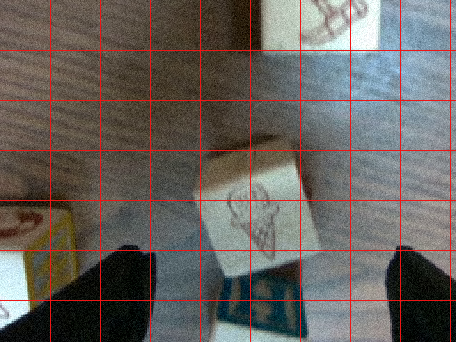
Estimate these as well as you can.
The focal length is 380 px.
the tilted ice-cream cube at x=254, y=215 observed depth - 4.2 in
